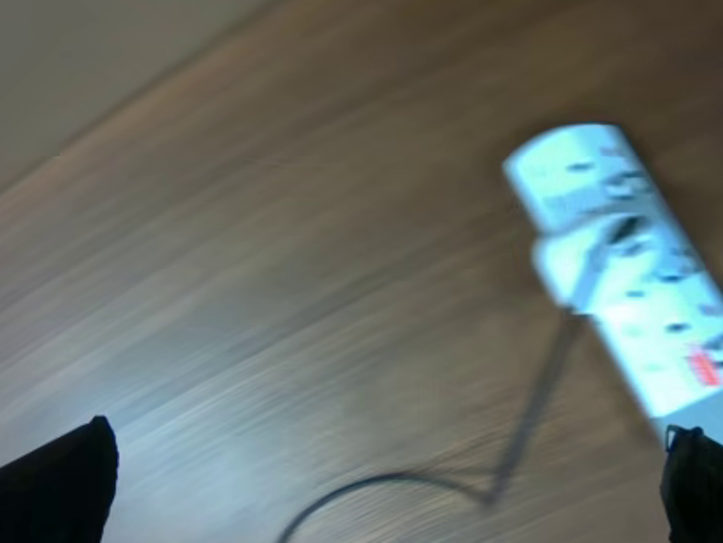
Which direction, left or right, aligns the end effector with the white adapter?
Right, judging by the image.
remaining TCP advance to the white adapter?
21.3 centimeters forward.
